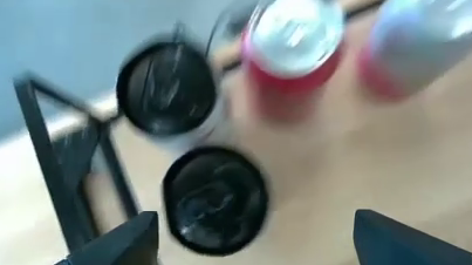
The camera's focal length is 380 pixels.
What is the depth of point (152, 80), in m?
0.193
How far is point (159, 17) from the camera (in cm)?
132.5
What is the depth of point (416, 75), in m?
0.265
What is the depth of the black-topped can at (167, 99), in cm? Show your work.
Actual span ≈ 4.9 cm
Opposite edges: (127, 118), (216, 78)
Apparent span = √((216 - 127)² + (118 - 78)²) = 98 px
Depth = focal length × actual span / apparent span = 380 × 4.9 / 98 = 19.0 cm
